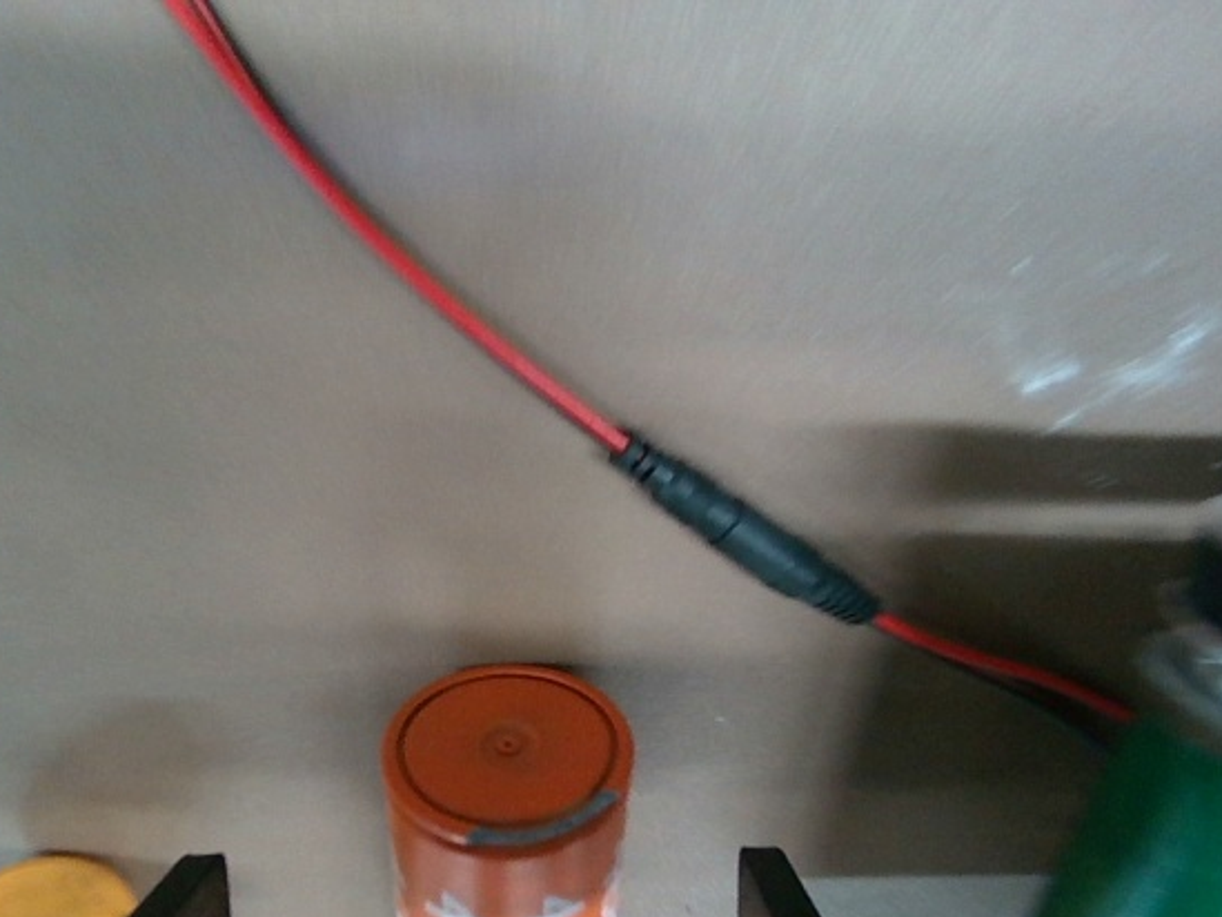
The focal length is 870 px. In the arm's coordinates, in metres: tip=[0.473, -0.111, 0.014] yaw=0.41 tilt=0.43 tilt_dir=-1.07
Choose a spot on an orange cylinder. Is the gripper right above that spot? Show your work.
Orange cylinder: at (504, 882)
Spot straight below the gripper: (489, 870)
Offset right in the picture ≈ 0.004 m
Offset up in the picture ≈ 0.019 m
Picture right, in the arm's axes = (cos(yaw), sin(yaw)) = (cos(0.41), sin(0.41)) = (0.917, 0.399)
Picture up, in the arm's axes = (-sin(yaw), cos(yaw)) = (-0.399, 0.917)
Move = offset right × picture right + offset up × picture up = 0.004 × (0.917, 0.399) + 0.019 × (-0.399, 0.917) = (-0.004, 0.019) m
Target = tip + move = (0.473, -0.111) + (-0.004, 0.019) = (0.469, -0.092) m
Length of the move = √((-0.004)² + 0.019²) = 0.019 m
Lined up (within 0.02 m)? 0.019 < 0.02, so yes
